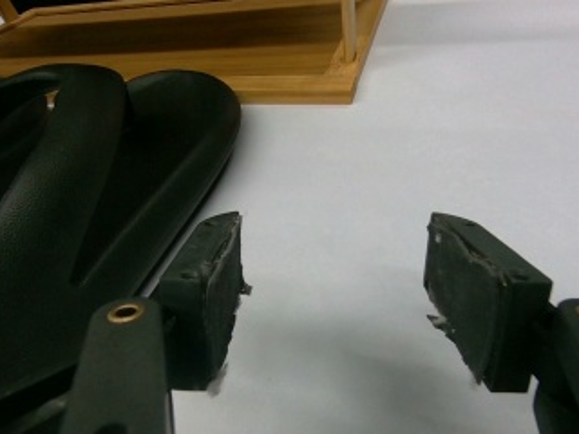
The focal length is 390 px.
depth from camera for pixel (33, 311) I'd estimate 11.6 cm.
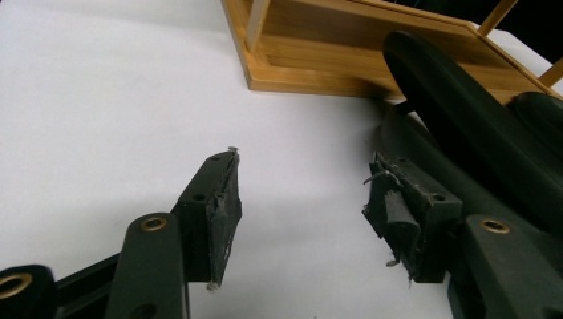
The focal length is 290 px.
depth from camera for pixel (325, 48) I'd estimate 29.4 cm.
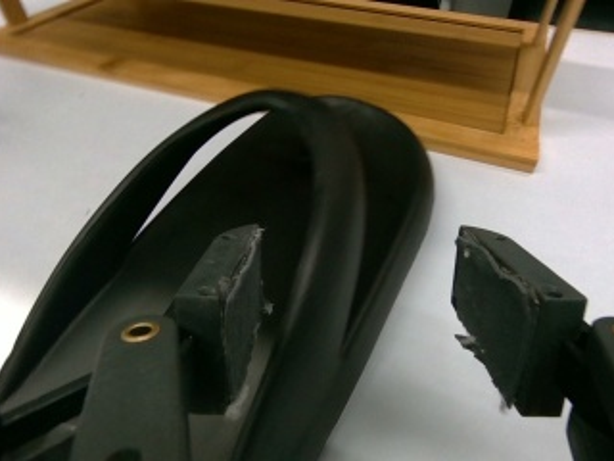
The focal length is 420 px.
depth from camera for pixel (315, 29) I'd estimate 38.1 cm.
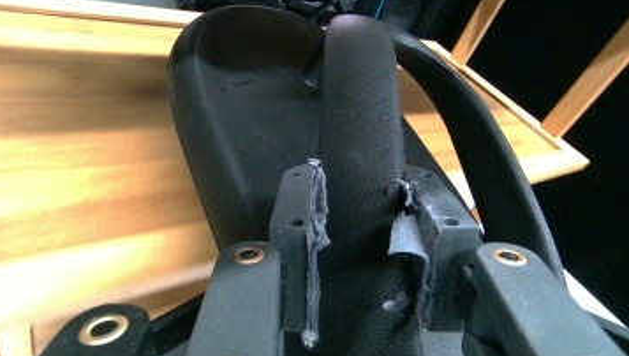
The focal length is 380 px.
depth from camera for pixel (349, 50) I'd estimate 14.7 cm.
